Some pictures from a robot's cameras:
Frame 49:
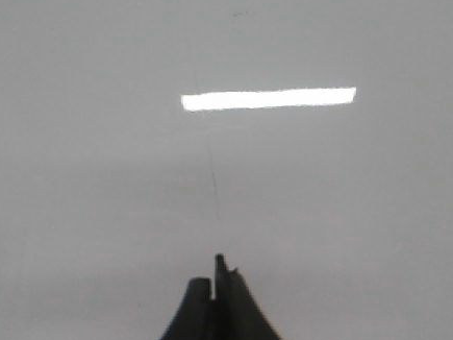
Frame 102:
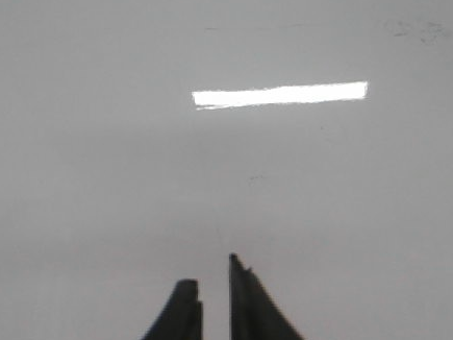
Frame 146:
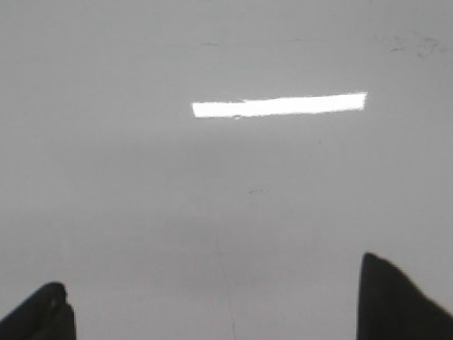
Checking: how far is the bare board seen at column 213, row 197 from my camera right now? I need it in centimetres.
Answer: 34.8
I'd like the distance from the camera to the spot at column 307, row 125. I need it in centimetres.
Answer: 34.4
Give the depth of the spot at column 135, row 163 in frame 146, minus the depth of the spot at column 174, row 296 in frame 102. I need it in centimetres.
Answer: 24.8
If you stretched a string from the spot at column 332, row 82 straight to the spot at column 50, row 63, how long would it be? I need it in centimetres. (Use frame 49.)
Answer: 16.5
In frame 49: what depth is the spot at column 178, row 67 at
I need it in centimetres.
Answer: 29.9
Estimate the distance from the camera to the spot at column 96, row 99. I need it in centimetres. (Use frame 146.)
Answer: 35.0
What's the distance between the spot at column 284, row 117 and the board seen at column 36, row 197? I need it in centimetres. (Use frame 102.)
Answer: 18.0
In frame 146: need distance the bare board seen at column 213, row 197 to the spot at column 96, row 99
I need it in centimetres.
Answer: 10.5
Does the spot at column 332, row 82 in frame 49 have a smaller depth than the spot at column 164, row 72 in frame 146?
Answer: Yes.
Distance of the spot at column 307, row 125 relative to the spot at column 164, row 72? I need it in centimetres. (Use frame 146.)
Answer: 10.3
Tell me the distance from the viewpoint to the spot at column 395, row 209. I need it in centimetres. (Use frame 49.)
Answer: 29.9
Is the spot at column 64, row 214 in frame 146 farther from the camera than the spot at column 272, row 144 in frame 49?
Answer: Yes.
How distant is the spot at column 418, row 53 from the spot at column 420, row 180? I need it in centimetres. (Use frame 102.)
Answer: 8.2
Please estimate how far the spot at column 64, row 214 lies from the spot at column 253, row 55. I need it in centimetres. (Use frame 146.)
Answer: 16.9
